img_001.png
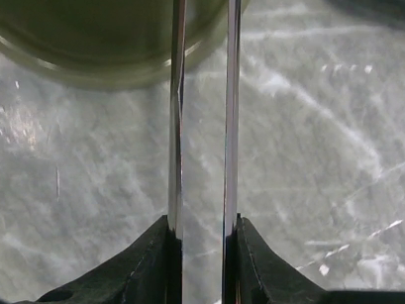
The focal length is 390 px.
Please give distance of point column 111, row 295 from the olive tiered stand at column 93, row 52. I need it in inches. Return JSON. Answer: {"value_in": 6.1}
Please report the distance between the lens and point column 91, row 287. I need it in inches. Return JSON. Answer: {"value_in": 3.2}
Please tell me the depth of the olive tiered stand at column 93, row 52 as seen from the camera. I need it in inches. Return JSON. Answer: {"value_in": 8.0}
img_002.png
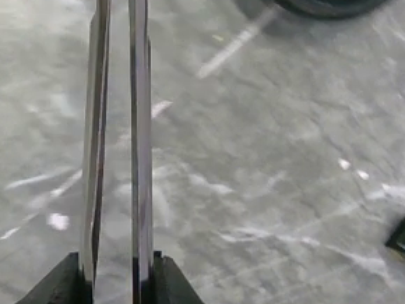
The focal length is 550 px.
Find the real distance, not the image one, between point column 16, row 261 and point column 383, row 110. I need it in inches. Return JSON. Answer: {"value_in": 6.4}
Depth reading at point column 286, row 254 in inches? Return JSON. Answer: {"value_in": 9.3}
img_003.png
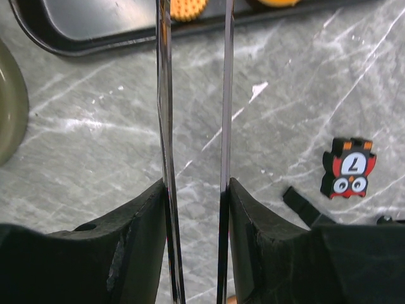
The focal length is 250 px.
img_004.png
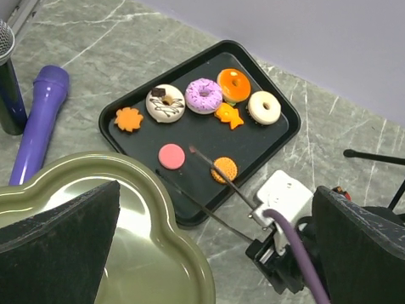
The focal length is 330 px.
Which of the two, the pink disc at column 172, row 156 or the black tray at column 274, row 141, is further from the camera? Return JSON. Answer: {"value": "black tray"}
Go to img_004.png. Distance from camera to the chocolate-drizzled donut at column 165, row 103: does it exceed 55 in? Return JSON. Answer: {"value": false}
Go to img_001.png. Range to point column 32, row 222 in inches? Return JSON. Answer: {"value_in": 8.4}
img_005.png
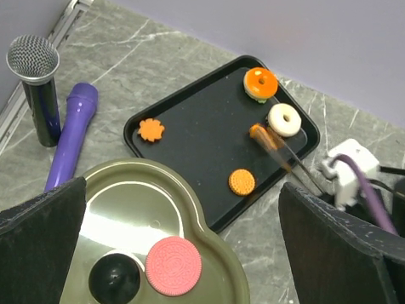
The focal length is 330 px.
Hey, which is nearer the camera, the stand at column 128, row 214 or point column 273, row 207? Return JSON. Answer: {"value": "stand at column 128, row 214"}
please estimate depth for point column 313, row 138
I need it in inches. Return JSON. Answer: {"value_in": 26.8}
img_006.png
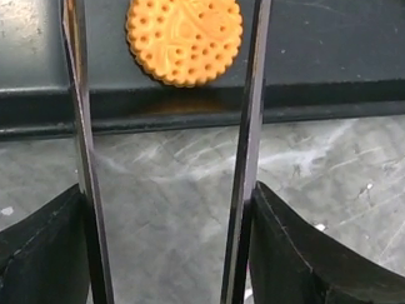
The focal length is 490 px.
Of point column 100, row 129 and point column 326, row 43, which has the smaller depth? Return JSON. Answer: {"value": "point column 100, row 129"}
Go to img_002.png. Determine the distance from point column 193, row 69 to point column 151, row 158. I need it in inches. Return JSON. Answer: {"value_in": 1.5}
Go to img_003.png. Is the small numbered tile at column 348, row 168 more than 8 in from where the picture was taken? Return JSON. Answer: {"value": true}
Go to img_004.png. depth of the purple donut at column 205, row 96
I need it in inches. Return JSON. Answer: {"value_in": 23.7}
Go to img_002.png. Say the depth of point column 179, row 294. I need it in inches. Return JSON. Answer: {"value_in": 4.3}
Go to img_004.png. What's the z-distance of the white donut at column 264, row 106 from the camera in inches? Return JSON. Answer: {"value_in": 25.8}
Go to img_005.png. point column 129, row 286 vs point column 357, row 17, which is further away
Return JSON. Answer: {"value": "point column 357, row 17"}
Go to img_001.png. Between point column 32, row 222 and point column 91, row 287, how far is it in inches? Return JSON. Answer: {"value_in": 5.9}
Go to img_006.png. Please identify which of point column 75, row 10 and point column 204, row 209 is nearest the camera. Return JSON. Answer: {"value": "point column 75, row 10"}
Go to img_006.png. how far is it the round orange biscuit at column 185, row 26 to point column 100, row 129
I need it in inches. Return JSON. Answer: {"value_in": 2.1}
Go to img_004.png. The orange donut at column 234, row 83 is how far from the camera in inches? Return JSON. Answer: {"value_in": 25.1}
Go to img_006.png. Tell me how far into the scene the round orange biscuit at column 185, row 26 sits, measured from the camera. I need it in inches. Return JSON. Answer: {"value_in": 7.7}
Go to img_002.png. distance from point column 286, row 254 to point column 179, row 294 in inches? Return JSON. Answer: {"value_in": 5.2}
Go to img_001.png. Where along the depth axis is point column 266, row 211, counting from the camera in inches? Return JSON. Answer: {"value_in": 9.2}
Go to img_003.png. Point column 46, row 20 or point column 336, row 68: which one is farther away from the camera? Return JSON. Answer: {"value": "point column 336, row 68"}
